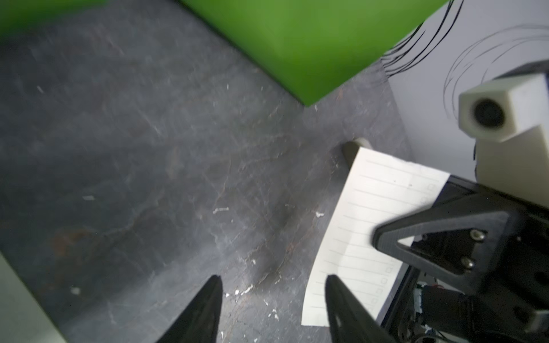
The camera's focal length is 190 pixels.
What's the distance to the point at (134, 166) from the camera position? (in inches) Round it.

6 in

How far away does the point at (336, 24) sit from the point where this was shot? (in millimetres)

167 mm

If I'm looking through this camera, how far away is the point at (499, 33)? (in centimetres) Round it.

39 cm

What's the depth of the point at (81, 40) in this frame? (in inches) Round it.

6 in

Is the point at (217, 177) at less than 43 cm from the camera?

Yep

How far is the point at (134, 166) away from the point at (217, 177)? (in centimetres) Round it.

6 cm

